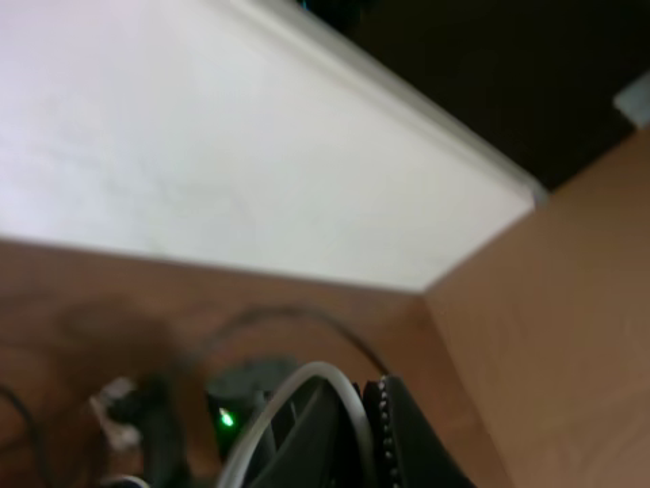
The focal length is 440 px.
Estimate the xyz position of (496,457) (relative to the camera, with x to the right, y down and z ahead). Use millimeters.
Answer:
(361, 449, 892)

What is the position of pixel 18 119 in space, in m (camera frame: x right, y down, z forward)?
(-0.272, -0.111, 0.415)

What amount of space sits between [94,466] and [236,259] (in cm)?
34.4

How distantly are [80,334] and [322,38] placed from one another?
0.42 metres

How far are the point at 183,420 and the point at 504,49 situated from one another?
685 millimetres

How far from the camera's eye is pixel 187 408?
0.53 m

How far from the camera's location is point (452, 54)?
633 mm

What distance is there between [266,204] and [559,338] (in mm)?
650

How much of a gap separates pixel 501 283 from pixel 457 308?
0.411 feet

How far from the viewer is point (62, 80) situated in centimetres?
39.9

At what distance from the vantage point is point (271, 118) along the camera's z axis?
19.82 inches

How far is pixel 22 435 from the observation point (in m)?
0.42

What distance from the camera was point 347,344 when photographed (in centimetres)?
79.7

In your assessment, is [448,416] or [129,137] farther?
[448,416]

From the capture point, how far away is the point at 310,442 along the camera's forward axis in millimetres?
66

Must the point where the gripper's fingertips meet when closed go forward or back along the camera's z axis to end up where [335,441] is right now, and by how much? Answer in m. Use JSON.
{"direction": "back", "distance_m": 0.021}

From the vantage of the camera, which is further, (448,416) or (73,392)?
(448,416)

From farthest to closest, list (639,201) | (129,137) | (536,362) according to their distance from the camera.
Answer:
1. (536,362)
2. (639,201)
3. (129,137)

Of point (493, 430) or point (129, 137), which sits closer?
point (129, 137)

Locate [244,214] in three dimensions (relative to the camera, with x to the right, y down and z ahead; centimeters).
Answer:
(-11.1, -4.1, 63.0)

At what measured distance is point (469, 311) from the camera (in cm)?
100.4

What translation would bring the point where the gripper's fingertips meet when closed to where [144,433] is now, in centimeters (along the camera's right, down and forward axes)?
(-13.3, 9.8, 22.2)

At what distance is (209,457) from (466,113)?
63.7 cm

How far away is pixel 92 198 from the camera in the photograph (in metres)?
0.52

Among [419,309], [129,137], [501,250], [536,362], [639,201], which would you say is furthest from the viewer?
[419,309]

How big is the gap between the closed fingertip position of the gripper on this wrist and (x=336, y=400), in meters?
0.01

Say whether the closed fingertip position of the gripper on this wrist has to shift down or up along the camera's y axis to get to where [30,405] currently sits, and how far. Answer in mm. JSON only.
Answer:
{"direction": "down", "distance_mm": 119}
